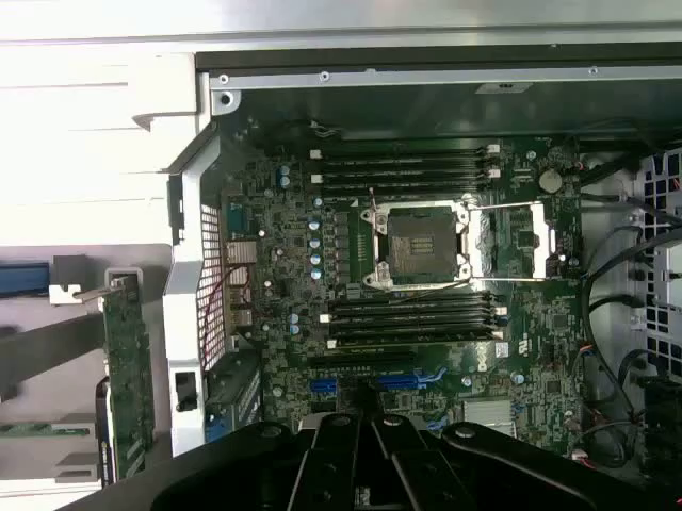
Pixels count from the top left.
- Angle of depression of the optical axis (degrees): 89
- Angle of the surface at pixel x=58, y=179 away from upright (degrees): 90
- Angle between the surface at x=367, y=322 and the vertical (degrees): 87
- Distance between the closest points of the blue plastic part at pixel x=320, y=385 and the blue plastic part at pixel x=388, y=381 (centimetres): 4
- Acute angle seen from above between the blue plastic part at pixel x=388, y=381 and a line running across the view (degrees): 0
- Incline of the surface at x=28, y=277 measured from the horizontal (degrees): 89
